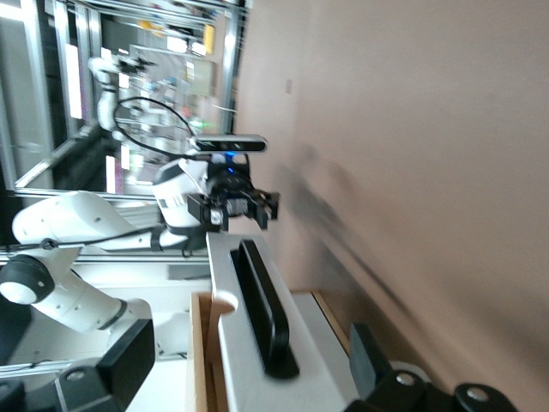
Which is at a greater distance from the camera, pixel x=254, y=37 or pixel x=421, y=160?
Pixel x=254, y=37

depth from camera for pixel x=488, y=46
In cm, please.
About 25.6 cm

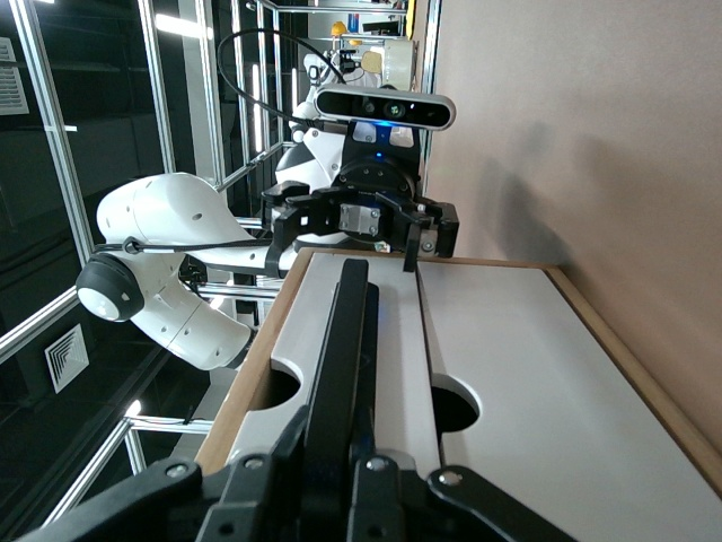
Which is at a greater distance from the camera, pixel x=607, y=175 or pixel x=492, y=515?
Pixel x=607, y=175

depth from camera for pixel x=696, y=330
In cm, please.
About 19.1 cm

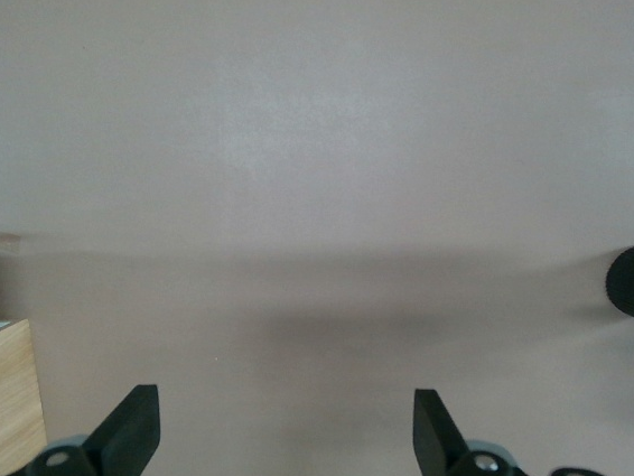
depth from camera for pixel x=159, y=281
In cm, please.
About 55.3 cm

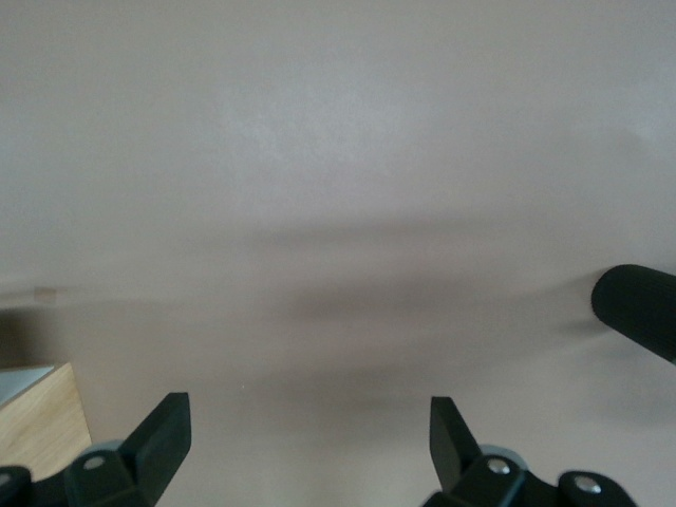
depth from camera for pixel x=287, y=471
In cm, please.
About 62.6 cm

